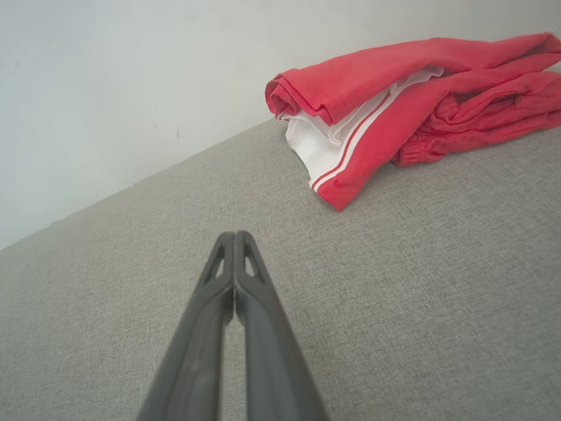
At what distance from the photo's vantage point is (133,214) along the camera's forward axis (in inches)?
14.10

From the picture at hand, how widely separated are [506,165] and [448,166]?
36 millimetres

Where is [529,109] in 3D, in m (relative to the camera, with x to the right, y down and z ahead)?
(0.182, -0.074, 0.232)

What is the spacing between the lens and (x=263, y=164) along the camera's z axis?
0.340 meters

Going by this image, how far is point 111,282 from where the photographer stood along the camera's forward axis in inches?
10.33

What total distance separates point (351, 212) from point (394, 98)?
0.094 meters

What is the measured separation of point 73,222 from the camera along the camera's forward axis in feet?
1.378

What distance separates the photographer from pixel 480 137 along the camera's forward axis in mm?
239

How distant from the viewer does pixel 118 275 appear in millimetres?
267

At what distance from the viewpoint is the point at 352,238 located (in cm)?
21.7

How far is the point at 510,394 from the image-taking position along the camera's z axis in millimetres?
134

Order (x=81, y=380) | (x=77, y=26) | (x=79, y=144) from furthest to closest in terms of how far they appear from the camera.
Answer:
(x=79, y=144), (x=77, y=26), (x=81, y=380)

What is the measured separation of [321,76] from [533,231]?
0.665 feet

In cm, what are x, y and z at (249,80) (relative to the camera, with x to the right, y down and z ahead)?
(-6.3, -25.8, 58.7)

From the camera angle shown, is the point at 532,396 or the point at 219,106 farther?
the point at 219,106

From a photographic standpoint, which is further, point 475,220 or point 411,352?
point 475,220

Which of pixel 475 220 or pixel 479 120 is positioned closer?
pixel 475 220

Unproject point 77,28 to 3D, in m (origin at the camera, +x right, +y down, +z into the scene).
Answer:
(-0.355, -0.322, 0.477)

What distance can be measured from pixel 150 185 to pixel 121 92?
25.2 cm

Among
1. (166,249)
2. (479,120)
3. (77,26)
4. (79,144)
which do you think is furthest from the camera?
(79,144)

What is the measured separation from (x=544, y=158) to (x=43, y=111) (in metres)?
0.743

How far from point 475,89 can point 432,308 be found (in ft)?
0.547

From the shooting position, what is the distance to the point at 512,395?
13.4 centimetres
